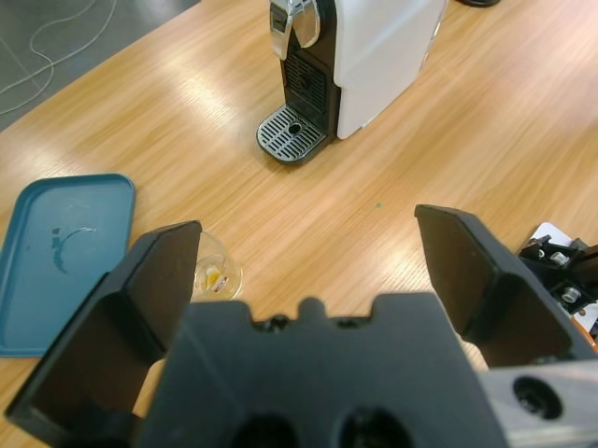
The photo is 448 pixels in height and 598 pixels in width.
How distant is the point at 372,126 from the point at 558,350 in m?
0.415

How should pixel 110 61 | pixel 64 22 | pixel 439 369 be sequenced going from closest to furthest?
pixel 439 369, pixel 110 61, pixel 64 22

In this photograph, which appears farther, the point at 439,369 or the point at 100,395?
the point at 100,395

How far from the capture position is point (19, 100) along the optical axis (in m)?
1.418

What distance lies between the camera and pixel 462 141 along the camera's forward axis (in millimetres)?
406

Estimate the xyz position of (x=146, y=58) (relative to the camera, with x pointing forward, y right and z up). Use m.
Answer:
(0.476, -0.276, 0.319)

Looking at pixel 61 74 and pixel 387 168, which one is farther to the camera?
pixel 61 74

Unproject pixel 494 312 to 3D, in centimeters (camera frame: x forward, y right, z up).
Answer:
(7.6, 5.2, -1.9)

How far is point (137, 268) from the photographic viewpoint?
78 millimetres

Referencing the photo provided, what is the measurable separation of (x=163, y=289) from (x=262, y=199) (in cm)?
30.5

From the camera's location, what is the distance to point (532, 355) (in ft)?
0.213

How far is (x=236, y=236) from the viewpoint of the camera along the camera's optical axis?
1.203 feet

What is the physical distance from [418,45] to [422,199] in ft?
0.664

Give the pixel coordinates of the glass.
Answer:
(217, 273)

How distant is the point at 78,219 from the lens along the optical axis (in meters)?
0.378

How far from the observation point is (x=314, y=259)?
1.161 feet

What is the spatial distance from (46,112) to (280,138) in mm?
400

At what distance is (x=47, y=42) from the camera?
5.120 ft
